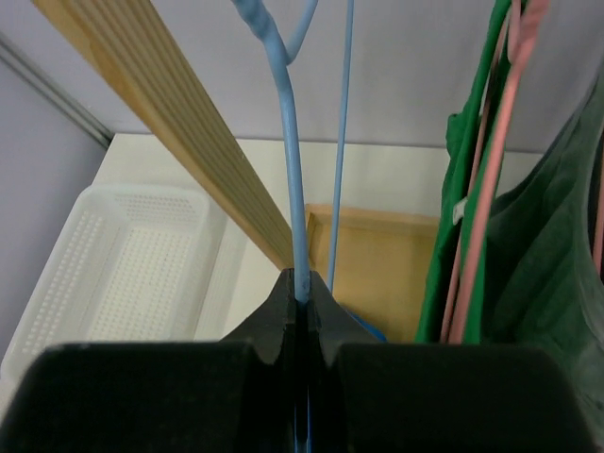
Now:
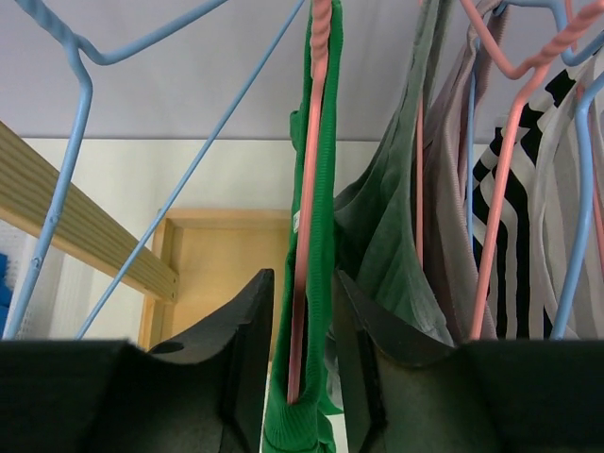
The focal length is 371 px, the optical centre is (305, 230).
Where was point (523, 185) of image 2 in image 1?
out of view
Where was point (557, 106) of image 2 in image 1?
out of view
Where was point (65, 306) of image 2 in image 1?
[220, 281]
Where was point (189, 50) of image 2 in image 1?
[349, 59]
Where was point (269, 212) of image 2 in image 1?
[408, 217]
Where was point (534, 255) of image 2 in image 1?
out of view
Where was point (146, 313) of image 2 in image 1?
hidden
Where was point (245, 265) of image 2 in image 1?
[379, 266]
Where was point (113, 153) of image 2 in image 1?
[269, 153]
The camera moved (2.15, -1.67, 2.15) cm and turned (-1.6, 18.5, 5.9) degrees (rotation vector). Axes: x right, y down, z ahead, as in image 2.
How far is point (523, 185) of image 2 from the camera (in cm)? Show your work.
Same point in image 1: out of view, so can't triangulate
Depth by eye ~ 32.6 cm
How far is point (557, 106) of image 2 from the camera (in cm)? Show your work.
Same point in image 1: out of view, so can't triangulate
Depth by eye ~ 28.3 cm
